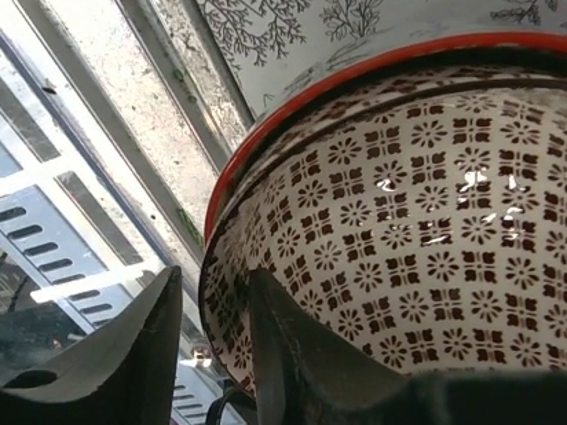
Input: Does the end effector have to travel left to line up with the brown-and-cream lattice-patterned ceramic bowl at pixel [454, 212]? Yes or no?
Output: No.
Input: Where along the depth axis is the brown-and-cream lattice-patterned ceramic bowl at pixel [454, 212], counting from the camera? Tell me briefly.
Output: I'd estimate 163 mm.
